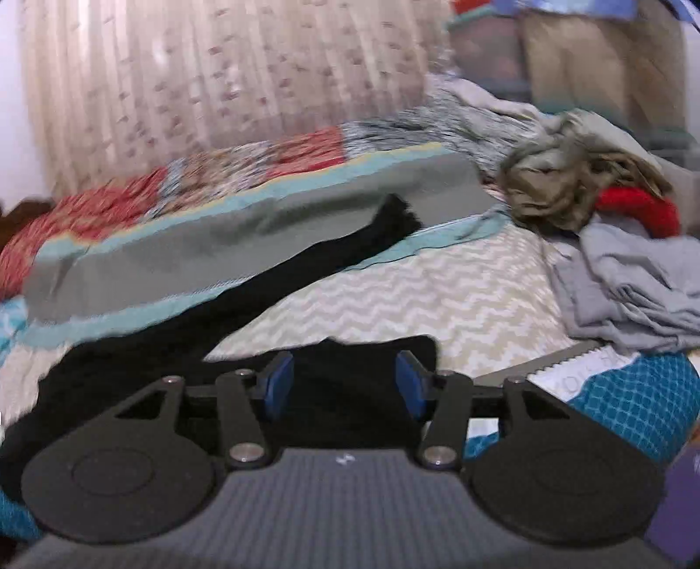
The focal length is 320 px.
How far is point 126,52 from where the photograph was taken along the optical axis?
945mm

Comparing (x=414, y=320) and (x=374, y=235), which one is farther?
(x=374, y=235)

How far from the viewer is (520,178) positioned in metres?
0.449

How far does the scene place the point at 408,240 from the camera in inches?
21.39

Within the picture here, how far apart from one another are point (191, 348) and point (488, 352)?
371 mm

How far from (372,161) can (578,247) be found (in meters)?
0.487

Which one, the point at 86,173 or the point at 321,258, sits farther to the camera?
the point at 86,173

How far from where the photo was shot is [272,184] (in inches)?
29.28

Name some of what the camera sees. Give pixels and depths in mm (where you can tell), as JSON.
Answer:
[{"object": "olive garment", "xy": [569, 183], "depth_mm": 379}, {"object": "floral curtain", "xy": [218, 74], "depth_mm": 1086}, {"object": "chevron-patterned bedspread", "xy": [460, 297], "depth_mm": 380}, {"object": "grey garment", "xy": [634, 284]}]

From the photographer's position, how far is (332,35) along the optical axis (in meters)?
1.062

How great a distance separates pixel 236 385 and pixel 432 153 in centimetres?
72.2

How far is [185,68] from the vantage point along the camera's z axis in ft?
3.423

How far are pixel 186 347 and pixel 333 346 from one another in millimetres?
210

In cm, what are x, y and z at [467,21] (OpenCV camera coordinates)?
(46.3, -95.3, 85.2)

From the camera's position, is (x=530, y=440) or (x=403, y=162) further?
(x=403, y=162)

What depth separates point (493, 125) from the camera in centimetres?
69.8

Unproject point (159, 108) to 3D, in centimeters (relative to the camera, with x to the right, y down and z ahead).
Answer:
(-79.4, -74.3, 110.8)

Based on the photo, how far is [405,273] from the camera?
463 millimetres
